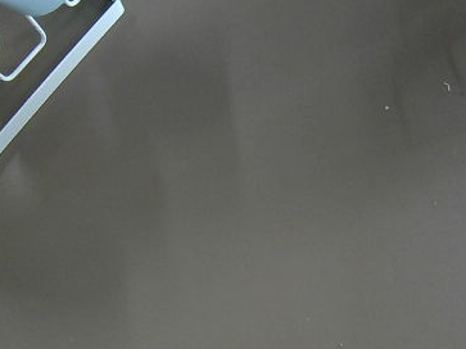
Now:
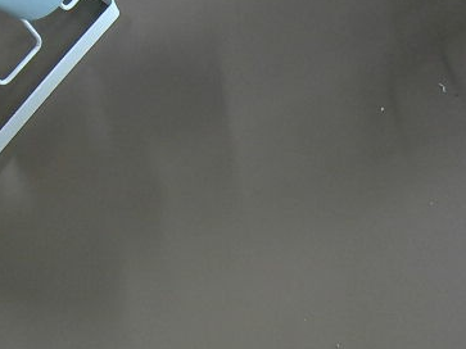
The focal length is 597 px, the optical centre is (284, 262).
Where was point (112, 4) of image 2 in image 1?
[117, 1]
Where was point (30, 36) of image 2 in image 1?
[34, 32]
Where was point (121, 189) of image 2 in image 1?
[124, 186]
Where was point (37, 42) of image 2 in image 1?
[42, 39]
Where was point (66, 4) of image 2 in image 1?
[70, 0]
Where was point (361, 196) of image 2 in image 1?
[365, 195]
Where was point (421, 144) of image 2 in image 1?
[426, 143]
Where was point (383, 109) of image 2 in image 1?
[387, 108]
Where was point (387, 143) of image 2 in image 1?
[391, 141]
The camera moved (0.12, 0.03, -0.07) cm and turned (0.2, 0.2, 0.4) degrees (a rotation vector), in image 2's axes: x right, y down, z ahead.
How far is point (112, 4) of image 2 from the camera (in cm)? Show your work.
Match in image 1: (117, 1)
Lens distortion: small
With the camera's turn undone = (117, 1) rotated by (-0.2, -0.2, -0.4) degrees = (113, 4)
Disparity in x = 113 - 112 = 1 px, too small to triangulate
Depth by eye ≈ 43.6 cm
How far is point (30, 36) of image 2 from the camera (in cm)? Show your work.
Match in image 1: (34, 32)
Lens distortion: small
With the camera's turn undone = (34, 32) rotated by (-0.2, -0.2, -0.4) degrees = (30, 36)
Disparity in x = 30 - 30 = 0 px, too small to triangulate
Depth by eye ≈ 43.7 cm
